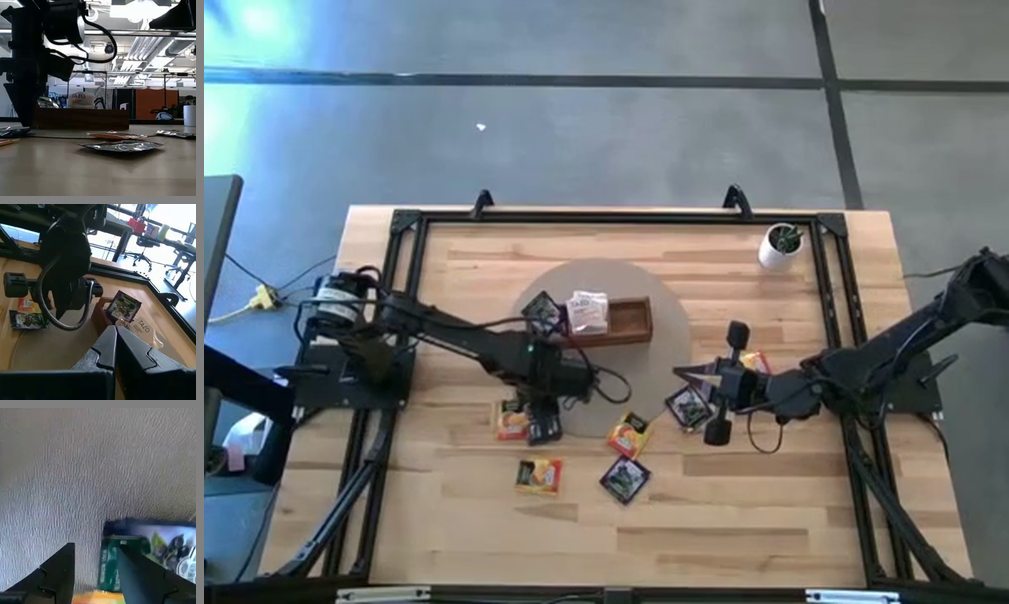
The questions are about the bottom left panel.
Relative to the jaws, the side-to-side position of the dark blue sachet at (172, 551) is 4.1 centimetres right.
